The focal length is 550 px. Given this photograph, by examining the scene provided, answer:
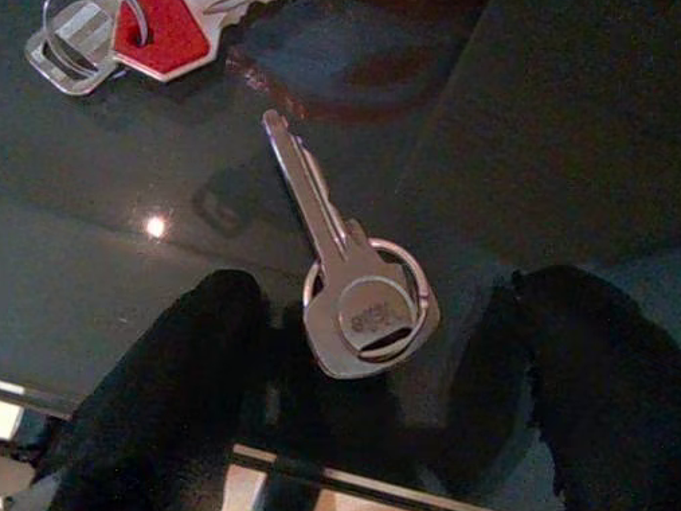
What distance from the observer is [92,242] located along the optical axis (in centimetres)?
11.5

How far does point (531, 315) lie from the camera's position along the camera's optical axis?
9.0 centimetres

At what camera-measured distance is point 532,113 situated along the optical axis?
4.64 inches

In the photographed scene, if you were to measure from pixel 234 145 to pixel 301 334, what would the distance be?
0.04 meters

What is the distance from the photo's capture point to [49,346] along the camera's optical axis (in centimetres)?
11.0

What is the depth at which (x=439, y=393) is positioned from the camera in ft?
0.35

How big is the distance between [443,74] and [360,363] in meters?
0.07

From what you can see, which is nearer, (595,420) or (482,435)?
(595,420)

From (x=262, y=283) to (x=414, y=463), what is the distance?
4.6 cm

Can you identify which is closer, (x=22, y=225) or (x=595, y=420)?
(x=595, y=420)

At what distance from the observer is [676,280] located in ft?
0.36

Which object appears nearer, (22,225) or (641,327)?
(641,327)

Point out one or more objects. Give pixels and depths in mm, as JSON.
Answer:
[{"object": "plain silver key", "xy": [345, 285], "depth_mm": 100}, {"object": "red-headed key", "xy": [164, 28], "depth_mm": 116}]

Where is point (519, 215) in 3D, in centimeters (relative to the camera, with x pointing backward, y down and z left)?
(-11.3, -0.8, -3.8)

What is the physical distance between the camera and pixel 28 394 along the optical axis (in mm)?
108

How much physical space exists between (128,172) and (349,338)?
6.2 centimetres

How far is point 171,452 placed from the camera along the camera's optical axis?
0.07 m

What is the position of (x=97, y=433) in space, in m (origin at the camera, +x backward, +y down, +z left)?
(-0.062, 0.020, 0.027)
